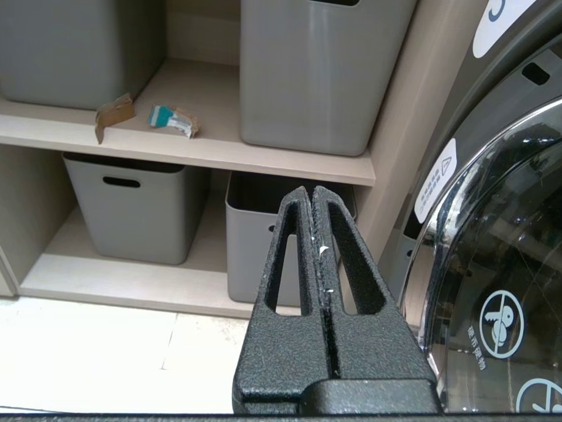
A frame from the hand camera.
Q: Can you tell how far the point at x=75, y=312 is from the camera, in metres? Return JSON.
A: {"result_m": 0.833}
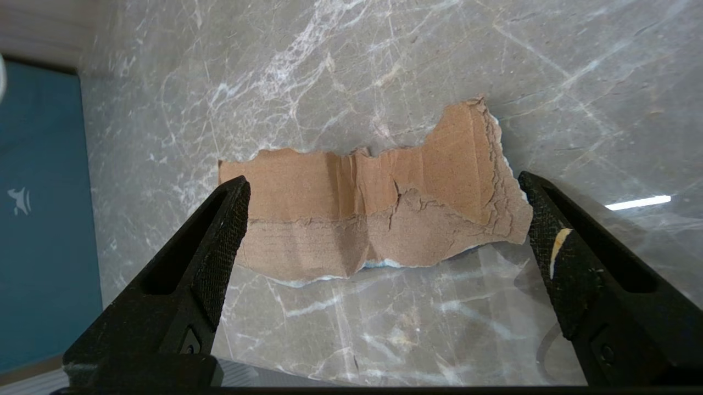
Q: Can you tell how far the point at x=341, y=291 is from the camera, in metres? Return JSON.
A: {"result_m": 0.184}
